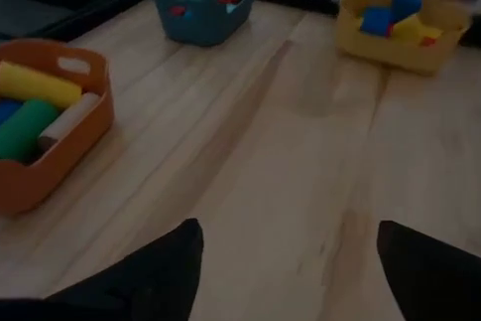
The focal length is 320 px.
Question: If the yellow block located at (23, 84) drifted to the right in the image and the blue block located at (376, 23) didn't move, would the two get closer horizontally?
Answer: yes

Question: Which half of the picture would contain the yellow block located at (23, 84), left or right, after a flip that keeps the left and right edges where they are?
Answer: left

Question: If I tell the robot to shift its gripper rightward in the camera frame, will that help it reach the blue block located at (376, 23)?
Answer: yes

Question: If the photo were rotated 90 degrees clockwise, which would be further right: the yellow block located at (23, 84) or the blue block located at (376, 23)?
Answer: the blue block

